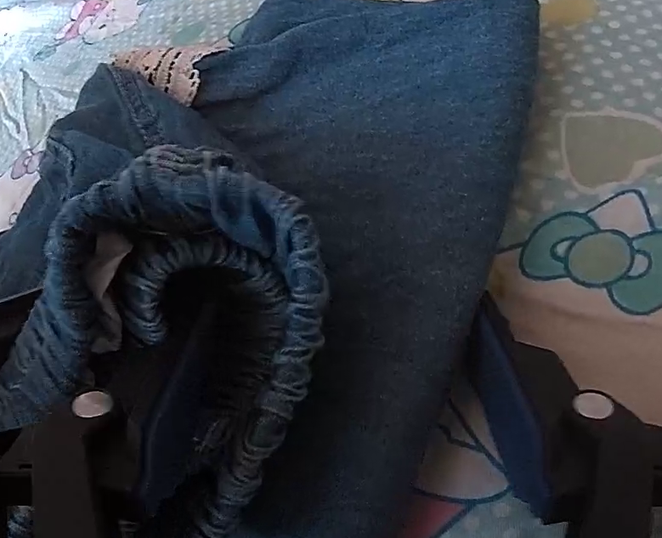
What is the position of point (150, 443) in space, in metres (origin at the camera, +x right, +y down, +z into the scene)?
(-0.028, 0.028, 0.075)

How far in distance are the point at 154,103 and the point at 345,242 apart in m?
0.084

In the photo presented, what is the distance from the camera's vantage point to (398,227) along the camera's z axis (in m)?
0.118

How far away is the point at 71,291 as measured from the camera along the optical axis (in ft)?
0.324

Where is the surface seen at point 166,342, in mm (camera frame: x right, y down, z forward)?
(-31, 15, 97)

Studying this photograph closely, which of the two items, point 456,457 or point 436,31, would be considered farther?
point 436,31

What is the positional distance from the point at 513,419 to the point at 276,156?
94 millimetres

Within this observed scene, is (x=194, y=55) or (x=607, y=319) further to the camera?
(x=194, y=55)

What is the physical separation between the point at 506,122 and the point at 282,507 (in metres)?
0.103

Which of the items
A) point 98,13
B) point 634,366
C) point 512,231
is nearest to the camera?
point 634,366

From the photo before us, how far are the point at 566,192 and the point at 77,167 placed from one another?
0.138 metres

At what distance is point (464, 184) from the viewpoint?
0.116 metres

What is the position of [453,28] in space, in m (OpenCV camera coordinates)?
(0.035, -0.067, 0.134)

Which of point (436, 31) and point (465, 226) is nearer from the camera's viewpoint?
point (465, 226)

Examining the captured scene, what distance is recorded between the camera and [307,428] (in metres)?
0.107

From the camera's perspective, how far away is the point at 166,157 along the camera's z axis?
0.101 m

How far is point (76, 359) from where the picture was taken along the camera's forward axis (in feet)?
0.331

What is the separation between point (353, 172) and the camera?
0.424ft

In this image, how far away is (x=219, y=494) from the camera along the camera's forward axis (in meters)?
0.100

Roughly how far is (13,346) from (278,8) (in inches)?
5.93

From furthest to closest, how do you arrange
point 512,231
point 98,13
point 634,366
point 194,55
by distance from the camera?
point 98,13
point 194,55
point 512,231
point 634,366

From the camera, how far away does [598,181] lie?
117mm

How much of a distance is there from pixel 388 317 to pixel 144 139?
0.304 feet
